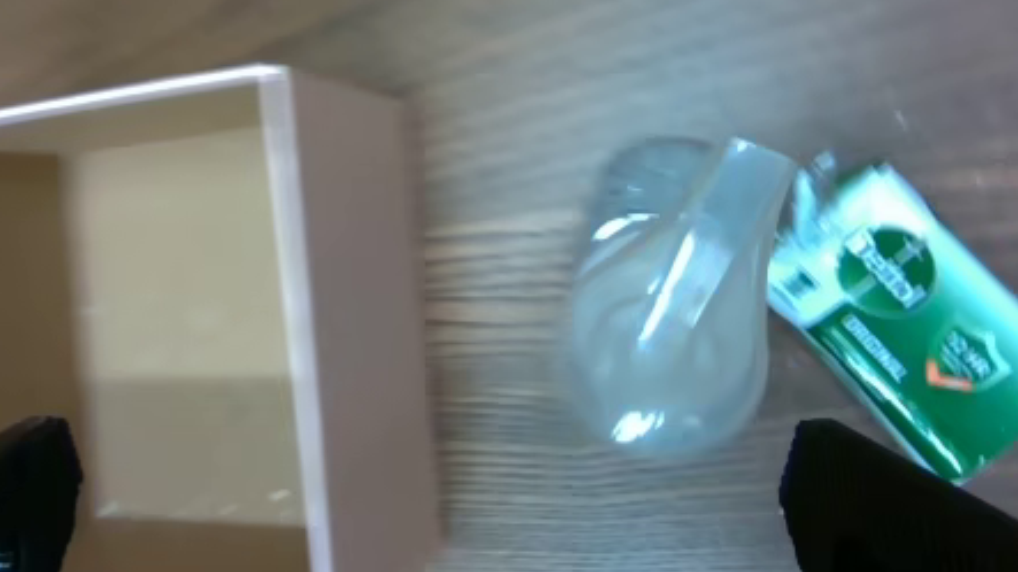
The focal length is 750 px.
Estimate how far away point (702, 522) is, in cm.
27.5
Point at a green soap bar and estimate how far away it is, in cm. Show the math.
Position in the image: (954, 361)
Opposite edges: (858, 394), (984, 267)
Size in the image = √((984 − 858)² + (394 − 267)²) = 179 px
Real size ≈ 5.4 cm
Depth = focal length × real size ÷ size in the image = 750 × 5.4 ÷ 179 = 22.6 cm
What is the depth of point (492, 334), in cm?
30.3
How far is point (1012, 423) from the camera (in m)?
0.221
